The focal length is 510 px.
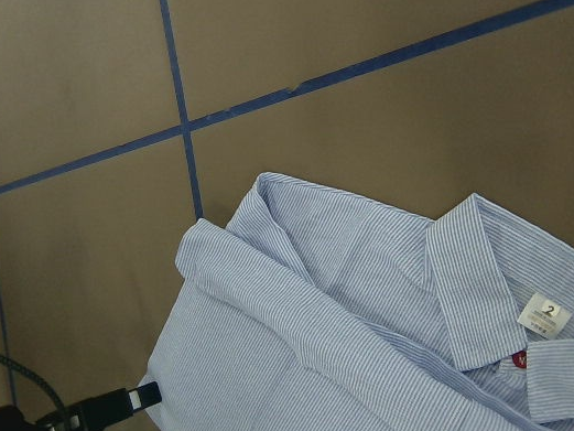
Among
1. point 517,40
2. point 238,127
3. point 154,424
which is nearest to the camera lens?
point 517,40

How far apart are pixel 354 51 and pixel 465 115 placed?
0.103 metres

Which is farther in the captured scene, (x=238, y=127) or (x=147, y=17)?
(x=147, y=17)

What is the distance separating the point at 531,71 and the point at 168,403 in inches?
17.31

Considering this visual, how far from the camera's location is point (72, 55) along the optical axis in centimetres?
59.5

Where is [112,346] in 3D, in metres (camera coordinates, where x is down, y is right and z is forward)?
(0.150, -0.198, 0.591)

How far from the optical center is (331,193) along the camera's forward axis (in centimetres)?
41.4

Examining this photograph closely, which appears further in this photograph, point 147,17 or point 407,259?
point 147,17

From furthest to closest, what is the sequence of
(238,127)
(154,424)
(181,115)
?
(154,424), (181,115), (238,127)

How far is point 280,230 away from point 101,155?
0.260 m

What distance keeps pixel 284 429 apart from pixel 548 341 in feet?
0.758

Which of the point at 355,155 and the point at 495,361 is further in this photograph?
the point at 355,155

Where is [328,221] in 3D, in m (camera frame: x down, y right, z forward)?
(0.004, 0.035, 0.419)

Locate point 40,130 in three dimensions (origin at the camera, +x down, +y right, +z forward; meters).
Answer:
(-0.106, -0.306, 0.641)

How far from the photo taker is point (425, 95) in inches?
14.56

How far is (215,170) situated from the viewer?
0.488 meters

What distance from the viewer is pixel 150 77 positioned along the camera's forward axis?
20.73 inches

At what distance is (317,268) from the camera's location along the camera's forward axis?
1.403 ft

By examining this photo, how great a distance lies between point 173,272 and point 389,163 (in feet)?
0.852

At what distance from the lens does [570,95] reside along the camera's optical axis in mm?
319

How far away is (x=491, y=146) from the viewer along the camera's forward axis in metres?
0.348

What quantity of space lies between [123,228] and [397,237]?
0.320 metres

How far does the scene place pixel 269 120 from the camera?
448 millimetres
